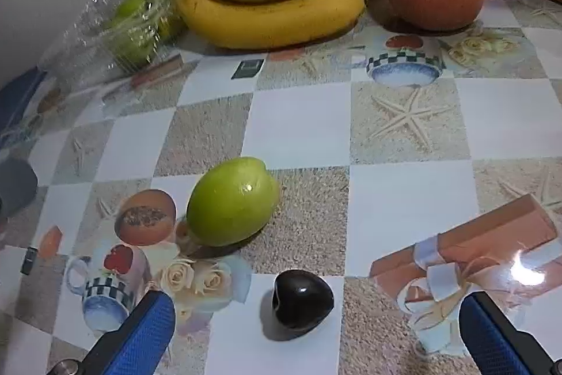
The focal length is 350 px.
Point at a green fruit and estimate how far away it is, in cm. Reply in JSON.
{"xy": [234, 197], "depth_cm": 16.2}
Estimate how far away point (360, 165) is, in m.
0.191
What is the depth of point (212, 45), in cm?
29.0
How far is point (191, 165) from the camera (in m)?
0.221
